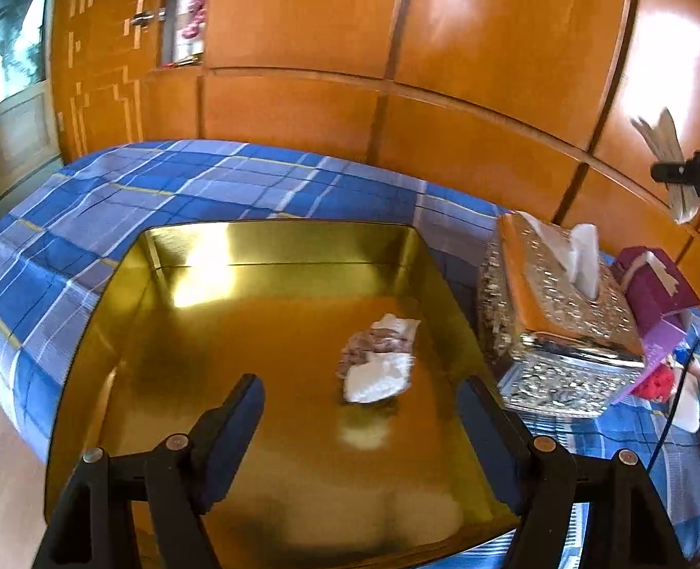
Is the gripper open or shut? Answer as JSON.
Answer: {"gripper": "open"}
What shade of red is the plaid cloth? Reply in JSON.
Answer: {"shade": null, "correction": "The plaid cloth is blue, not red."}
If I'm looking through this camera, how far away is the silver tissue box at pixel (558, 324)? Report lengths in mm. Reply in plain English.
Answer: The depth is 165 millimetres.
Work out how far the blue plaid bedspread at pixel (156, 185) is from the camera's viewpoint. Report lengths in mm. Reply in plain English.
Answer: Looks like 426 millimetres.
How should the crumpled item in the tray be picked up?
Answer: Pinch it gently from above, since it looks soft and light.
